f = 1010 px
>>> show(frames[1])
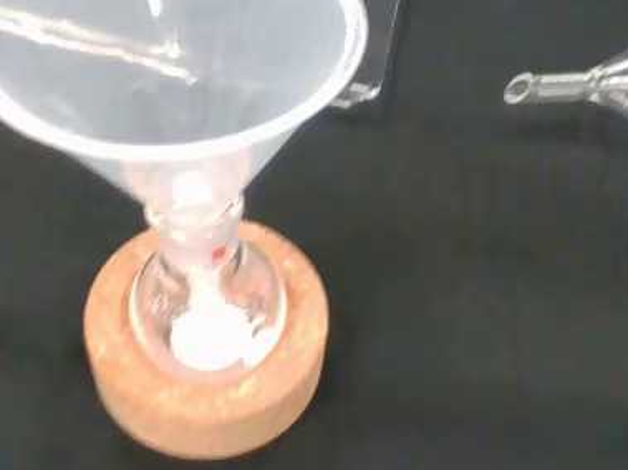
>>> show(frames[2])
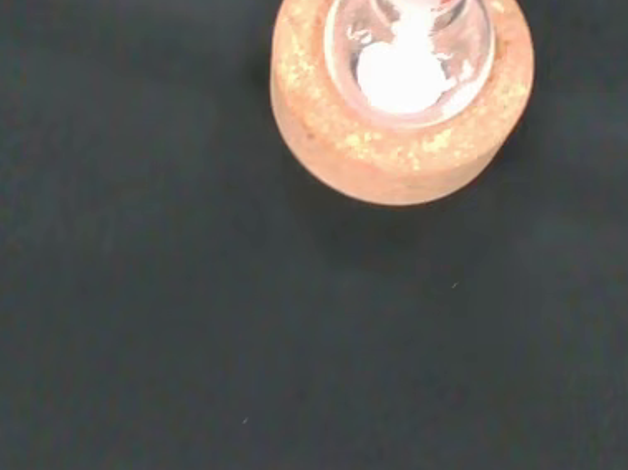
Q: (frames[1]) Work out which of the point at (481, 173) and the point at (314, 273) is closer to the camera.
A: the point at (314, 273)
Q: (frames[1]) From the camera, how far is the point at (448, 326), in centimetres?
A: 37cm
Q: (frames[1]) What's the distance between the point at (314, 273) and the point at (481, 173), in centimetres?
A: 10cm
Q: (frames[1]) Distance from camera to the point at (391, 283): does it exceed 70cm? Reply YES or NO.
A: NO
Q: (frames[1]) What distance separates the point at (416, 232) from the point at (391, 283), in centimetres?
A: 3cm
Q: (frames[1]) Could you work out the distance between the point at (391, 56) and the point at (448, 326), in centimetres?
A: 14cm
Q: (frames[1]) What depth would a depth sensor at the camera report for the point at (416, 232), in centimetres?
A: 39cm
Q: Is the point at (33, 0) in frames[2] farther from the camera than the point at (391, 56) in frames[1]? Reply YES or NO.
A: NO
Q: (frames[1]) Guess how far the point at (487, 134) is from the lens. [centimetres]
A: 43cm
